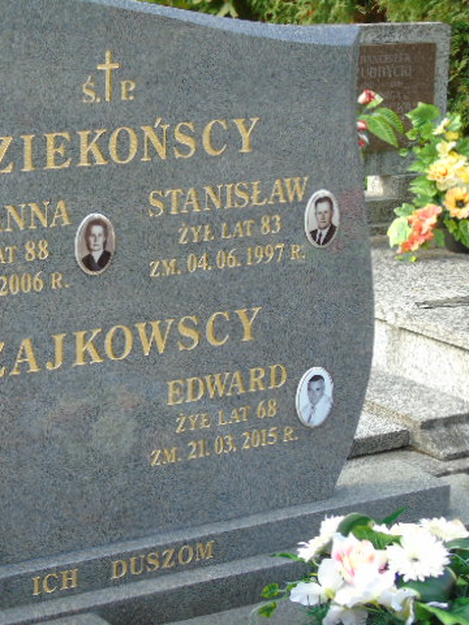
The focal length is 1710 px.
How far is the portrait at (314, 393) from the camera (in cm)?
315.0
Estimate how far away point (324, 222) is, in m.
3.068
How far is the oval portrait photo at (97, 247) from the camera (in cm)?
285.8
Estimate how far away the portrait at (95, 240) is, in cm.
285.8
